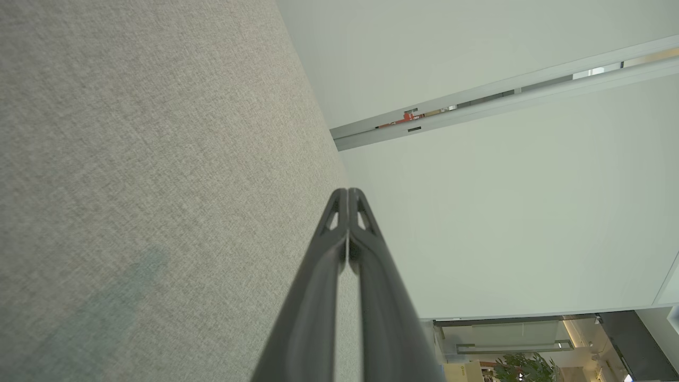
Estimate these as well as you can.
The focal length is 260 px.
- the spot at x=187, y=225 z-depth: 152 mm
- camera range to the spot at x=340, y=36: 592 mm
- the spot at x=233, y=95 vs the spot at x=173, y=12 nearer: the spot at x=173, y=12
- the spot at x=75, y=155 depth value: 107 mm
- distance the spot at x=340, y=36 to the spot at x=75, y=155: 594 mm
